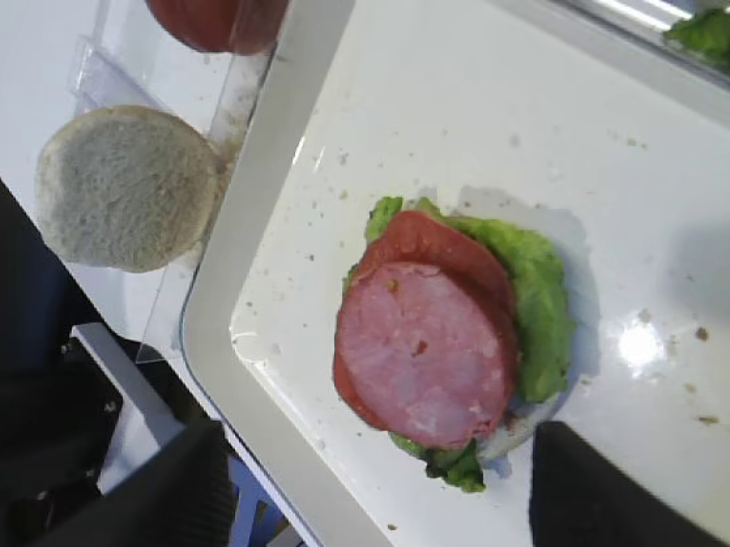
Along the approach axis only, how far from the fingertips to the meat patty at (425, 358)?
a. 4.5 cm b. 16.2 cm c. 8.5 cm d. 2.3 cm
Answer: c. 8.5 cm
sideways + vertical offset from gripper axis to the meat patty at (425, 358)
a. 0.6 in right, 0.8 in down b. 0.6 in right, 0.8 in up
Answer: a. 0.6 in right, 0.8 in down
